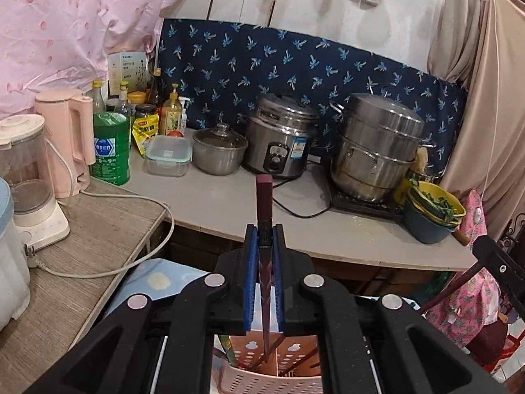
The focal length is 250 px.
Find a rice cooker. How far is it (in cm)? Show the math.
Location: (280, 131)
Edges: (248, 127), (310, 144)
Size in pixels = √((310 - 248)² + (144 - 127)²) = 64 px
True size ≈ 22.2 cm
Distance from the camera = focal length × true size / size in pixels = 250 × 22.2 / 64 = 86.7 cm
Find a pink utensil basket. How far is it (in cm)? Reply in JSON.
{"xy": [248, 381], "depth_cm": 22.3}
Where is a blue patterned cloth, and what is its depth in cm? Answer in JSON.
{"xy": [221, 64], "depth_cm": 101.4}
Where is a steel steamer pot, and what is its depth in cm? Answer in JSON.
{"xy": [378, 140], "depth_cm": 70.1}
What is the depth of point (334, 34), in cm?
100.9
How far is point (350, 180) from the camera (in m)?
0.784
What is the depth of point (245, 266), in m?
0.088
